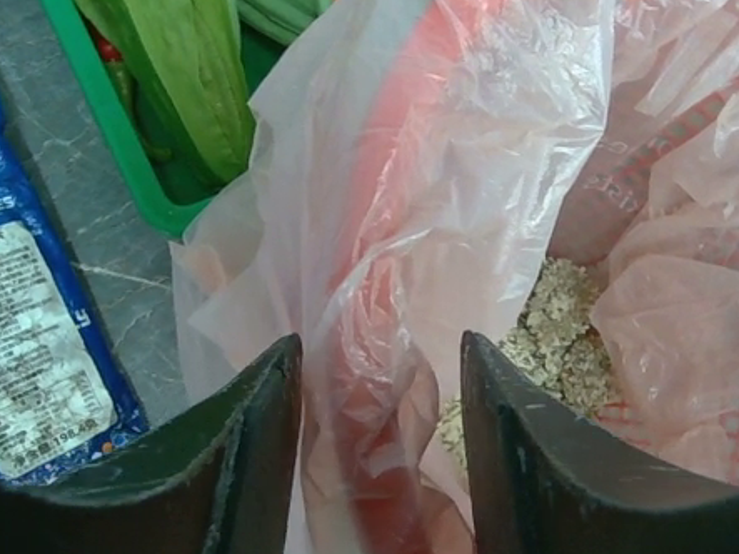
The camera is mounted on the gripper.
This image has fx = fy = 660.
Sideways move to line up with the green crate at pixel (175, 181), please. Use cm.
10.4 cm to the left

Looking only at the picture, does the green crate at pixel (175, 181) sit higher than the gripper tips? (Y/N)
Y

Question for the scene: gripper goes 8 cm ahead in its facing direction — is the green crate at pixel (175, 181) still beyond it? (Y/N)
Y

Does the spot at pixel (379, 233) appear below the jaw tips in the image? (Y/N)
N

